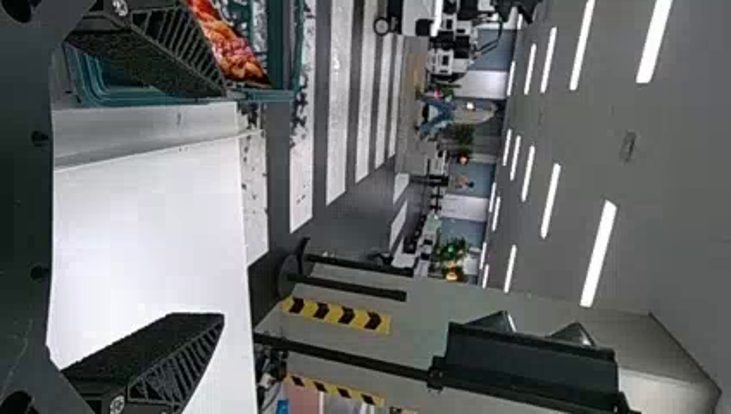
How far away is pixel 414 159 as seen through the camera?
679.8 centimetres

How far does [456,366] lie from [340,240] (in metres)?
2.41

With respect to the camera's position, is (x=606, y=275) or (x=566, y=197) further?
(x=566, y=197)

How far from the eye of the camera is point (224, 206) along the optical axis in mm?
626

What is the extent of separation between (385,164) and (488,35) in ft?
32.34

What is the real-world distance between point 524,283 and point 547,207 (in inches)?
66.95

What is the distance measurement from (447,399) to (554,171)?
4717 mm

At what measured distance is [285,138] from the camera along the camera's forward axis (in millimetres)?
2452

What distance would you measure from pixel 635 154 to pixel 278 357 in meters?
3.57

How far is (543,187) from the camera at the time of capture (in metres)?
6.74

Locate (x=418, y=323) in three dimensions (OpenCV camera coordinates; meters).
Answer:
(0.363, 0.819, 2.587)

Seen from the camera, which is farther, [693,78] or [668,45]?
[668,45]

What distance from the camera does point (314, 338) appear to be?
2.72 metres

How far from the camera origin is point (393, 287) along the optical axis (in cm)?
317.2

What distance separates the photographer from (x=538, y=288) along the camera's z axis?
608.7 centimetres

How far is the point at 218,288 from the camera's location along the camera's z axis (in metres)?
0.64

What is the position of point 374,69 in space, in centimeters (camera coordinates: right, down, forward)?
(11.1, -162.3, 447.3)

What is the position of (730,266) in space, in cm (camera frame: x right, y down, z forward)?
(210.7, 35.5, 214.7)

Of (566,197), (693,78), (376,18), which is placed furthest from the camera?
(566,197)

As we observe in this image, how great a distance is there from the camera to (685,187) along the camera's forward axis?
264.4cm

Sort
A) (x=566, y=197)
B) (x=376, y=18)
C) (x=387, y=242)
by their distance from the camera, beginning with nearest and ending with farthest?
1. (x=376, y=18)
2. (x=566, y=197)
3. (x=387, y=242)

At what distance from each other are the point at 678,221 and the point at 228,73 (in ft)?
10.87

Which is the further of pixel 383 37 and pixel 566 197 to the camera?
pixel 566 197
